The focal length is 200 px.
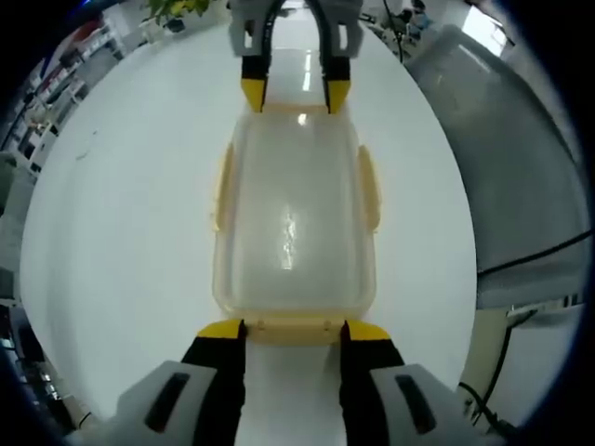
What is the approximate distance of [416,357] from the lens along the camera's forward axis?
0.112m

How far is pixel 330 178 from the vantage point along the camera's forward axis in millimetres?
152

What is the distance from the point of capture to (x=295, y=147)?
160 mm

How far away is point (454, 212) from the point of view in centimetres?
14.7

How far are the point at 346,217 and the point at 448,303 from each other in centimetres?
12.4

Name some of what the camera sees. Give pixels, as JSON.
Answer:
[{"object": "glossy white table", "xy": [121, 214]}]

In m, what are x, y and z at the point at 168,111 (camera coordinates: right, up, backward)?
(-0.165, 0.157, -0.183)

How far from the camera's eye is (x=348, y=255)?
13.5 cm

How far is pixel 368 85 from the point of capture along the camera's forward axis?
0.196 metres

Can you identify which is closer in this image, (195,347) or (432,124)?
(195,347)

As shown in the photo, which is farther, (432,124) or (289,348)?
(432,124)

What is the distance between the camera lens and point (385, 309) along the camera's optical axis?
0.125 m

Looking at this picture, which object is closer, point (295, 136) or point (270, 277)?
point (270, 277)

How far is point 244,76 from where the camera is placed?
12.1 cm

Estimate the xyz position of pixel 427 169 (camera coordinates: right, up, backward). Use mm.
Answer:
(136, 63, -159)

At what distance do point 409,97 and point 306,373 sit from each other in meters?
0.346

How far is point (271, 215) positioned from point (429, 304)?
0.148 meters

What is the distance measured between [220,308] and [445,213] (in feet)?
0.696
